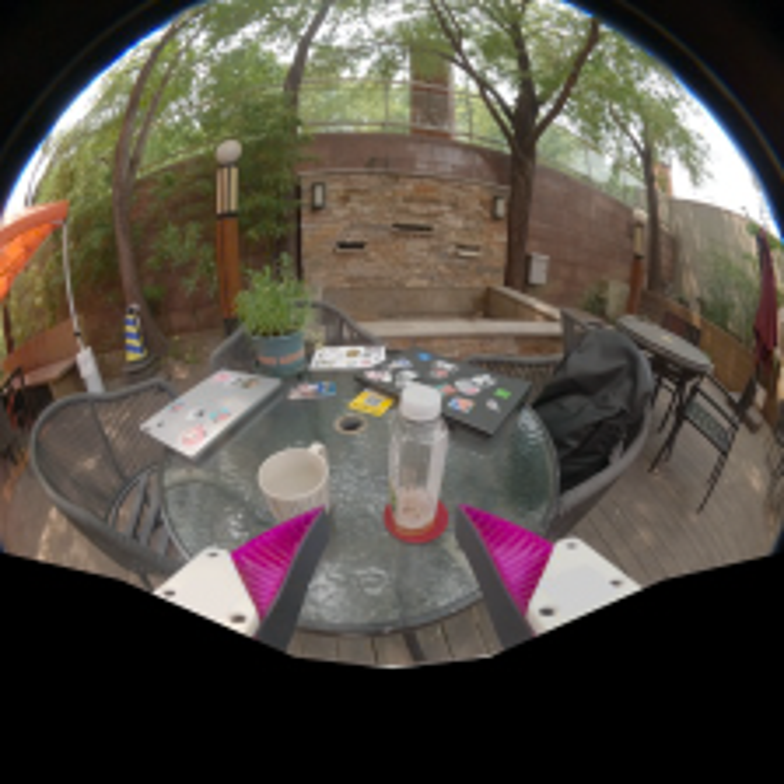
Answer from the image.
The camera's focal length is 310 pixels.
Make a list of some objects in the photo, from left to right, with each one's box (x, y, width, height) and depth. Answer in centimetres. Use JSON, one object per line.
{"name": "silver laptop", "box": [140, 371, 140, 87], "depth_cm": 55.6}
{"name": "black metal chair", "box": [210, 301, 172, 70], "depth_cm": 129.2}
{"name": "potted green plant", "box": [234, 256, 78, 122], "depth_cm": 68.1}
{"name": "white mug", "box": [259, 441, 70, 81], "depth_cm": 39.1}
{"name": "yellow sticker", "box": [350, 388, 46, 28], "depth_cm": 66.0}
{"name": "red coaster", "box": [385, 500, 63, 42], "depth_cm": 37.6}
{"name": "clear plastic bottle", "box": [388, 382, 60, 150], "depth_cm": 30.0}
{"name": "black backpack", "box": [532, 329, 122, 165], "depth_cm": 62.0}

